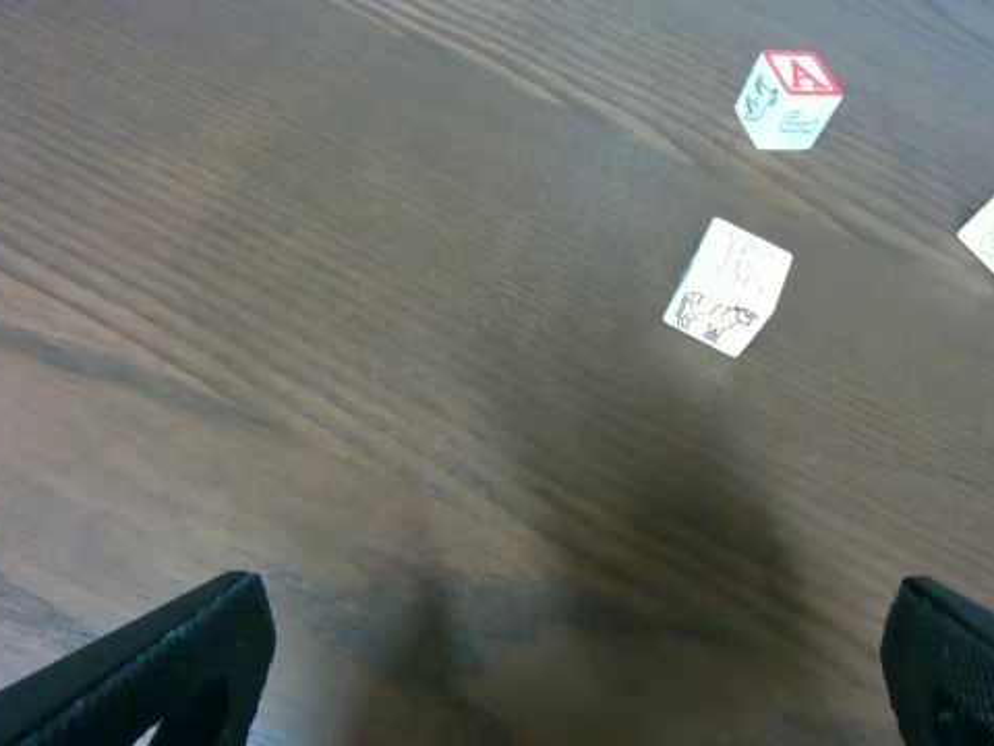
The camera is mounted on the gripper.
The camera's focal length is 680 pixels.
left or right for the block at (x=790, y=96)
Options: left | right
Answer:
right
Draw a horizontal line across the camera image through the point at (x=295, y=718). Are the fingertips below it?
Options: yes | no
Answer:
no
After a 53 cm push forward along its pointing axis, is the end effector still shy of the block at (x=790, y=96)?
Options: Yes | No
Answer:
No
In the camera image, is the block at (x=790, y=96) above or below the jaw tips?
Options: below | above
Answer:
above
